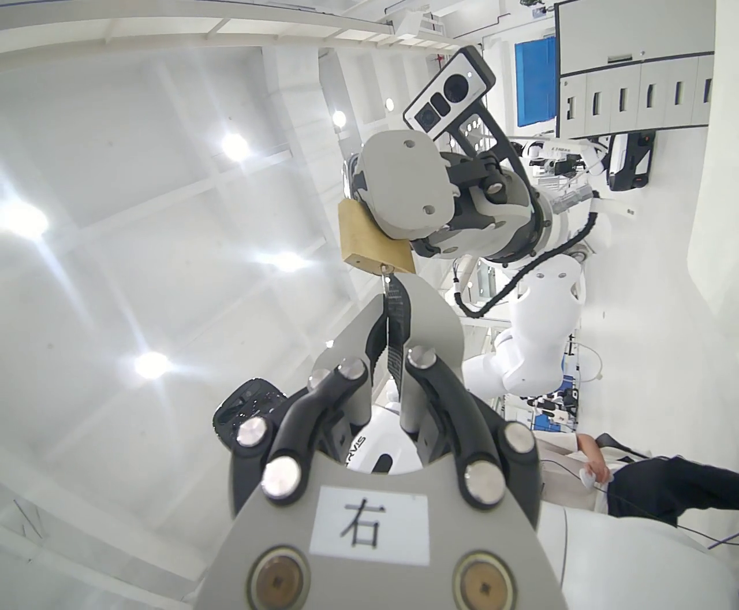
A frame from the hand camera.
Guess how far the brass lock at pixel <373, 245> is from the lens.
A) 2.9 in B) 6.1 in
B
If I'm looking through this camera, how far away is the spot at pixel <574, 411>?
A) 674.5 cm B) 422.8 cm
B
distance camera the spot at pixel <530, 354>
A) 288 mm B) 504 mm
B
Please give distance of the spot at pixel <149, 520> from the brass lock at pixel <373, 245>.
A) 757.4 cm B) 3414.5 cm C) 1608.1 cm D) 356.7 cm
D
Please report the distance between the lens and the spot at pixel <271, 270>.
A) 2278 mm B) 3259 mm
B
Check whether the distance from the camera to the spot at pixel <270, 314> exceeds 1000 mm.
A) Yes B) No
A
